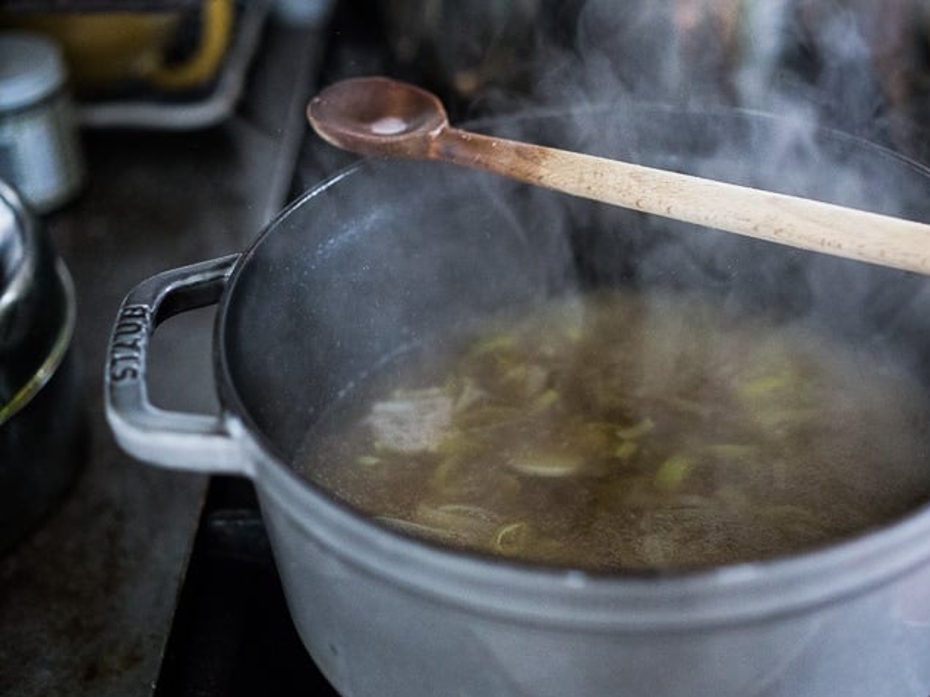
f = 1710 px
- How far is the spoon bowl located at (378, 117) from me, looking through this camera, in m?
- 0.672 metres
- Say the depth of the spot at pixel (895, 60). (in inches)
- 36.0 inches
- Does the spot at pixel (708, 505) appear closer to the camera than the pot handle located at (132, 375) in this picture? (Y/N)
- N
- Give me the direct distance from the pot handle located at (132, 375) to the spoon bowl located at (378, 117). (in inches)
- 7.1 inches
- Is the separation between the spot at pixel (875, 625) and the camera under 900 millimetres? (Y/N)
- Y
